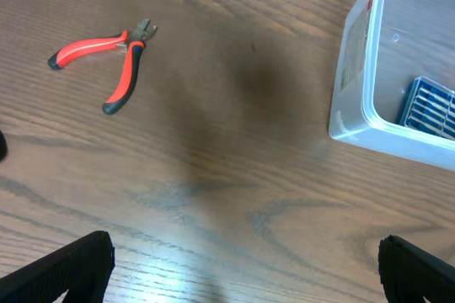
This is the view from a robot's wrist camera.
[request] Which half of the picture would contain the red pliers at 82,47, left or right, after a flip that keeps the left and right edges where they are?
[reply] left
[request] Which edge of the image, left or right, is the red pliers at 82,47 closer to than the gripper is?
[reply] left
